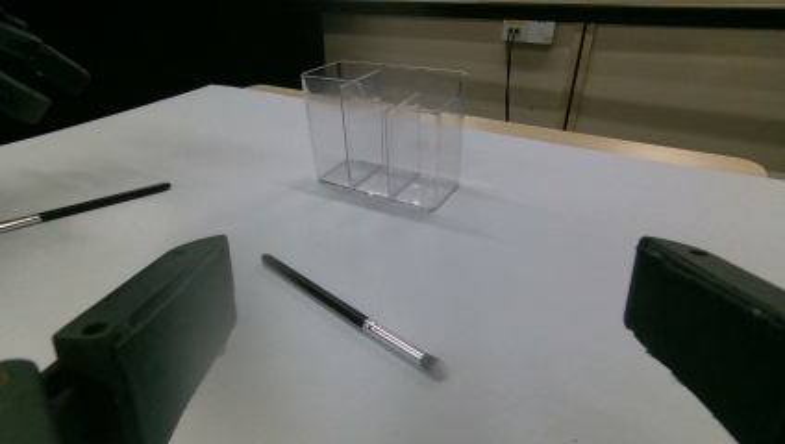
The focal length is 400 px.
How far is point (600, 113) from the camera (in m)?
1.365
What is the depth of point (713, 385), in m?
0.068
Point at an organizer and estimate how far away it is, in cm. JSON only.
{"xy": [386, 110], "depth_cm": 30.5}
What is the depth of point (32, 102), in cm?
28.8
